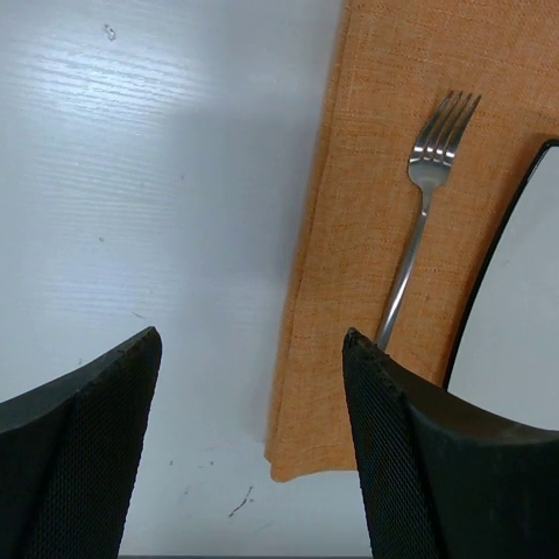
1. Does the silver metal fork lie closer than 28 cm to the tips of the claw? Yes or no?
Yes.
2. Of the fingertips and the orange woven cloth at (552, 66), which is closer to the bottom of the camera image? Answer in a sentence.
The fingertips are closer to the bottom edge than the orange woven cloth at (552, 66).
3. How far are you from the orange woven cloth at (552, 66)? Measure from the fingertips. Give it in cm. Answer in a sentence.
The Euclidean distance from the gripper fingertips to the orange woven cloth is 23.8 cm.
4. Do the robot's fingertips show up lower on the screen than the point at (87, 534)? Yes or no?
No.
